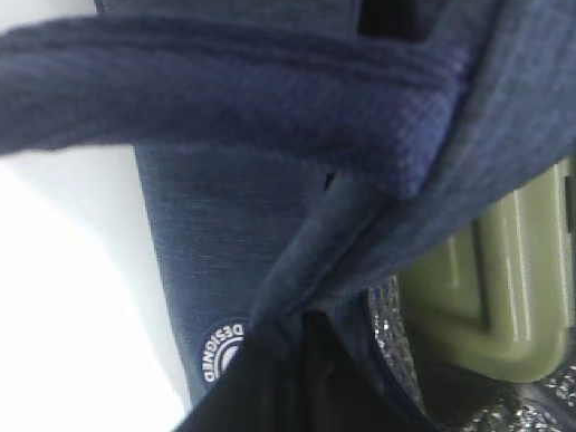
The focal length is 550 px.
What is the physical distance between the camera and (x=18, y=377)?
0.700 feet

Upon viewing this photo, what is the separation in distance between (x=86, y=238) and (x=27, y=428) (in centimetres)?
8.0

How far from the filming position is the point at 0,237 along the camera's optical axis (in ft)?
0.649

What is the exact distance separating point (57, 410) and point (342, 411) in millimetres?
183

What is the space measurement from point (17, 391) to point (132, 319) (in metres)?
0.049

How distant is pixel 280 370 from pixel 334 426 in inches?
0.77

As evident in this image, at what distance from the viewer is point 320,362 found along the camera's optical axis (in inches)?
3.70

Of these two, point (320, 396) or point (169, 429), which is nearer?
point (320, 396)

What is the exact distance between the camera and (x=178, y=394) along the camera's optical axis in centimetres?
24.8

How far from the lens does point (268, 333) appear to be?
0.105 meters

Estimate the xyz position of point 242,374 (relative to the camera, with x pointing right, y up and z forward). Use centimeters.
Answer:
(-0.7, -2.6, 9.0)

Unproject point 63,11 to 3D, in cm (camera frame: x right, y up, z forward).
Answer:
(-7.8, 7.1, 18.9)

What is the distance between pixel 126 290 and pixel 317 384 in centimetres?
15.4

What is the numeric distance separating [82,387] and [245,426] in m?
0.175

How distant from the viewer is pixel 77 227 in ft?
0.684

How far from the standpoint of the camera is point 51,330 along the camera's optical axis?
0.215 m

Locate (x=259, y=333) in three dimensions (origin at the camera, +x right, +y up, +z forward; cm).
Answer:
(-0.5, -2.2, 10.5)

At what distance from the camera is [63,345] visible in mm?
218

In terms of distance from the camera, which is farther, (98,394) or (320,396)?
(98,394)

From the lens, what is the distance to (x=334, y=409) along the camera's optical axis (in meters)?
0.080
